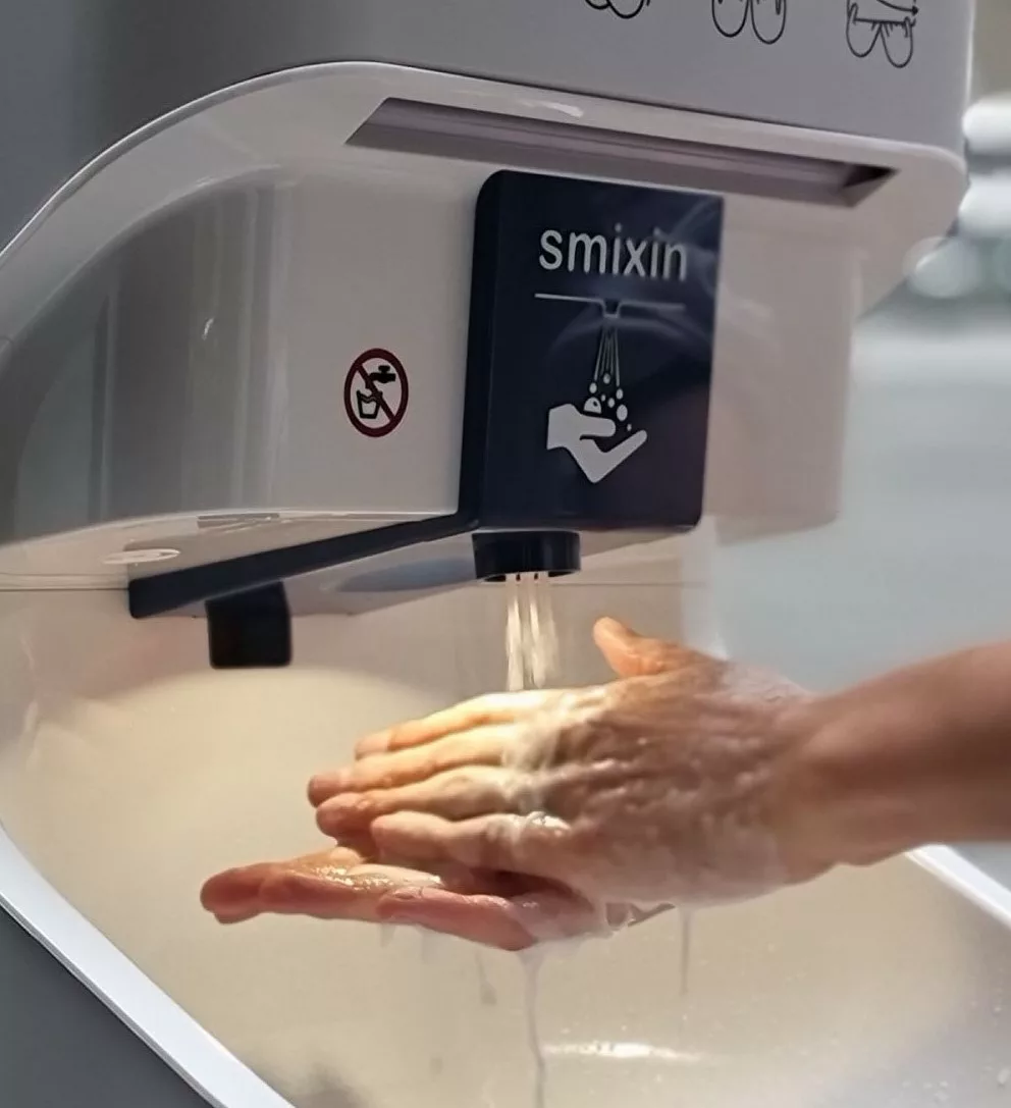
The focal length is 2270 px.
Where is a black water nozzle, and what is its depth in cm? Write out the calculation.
Pixel: (525, 555)
Opposite edges: (474, 556), (579, 551)
Size in the image = sqrt((579 - 474)^2 + (556 - 551)^2) = 105 px
True size ≈ 3.8 cm
Depth = focal length * true size / size in the image = 2270 * 3.8 / 105 = 82.2 cm
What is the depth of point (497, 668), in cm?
97.3
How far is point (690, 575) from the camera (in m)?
1.05
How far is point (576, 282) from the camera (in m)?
0.75
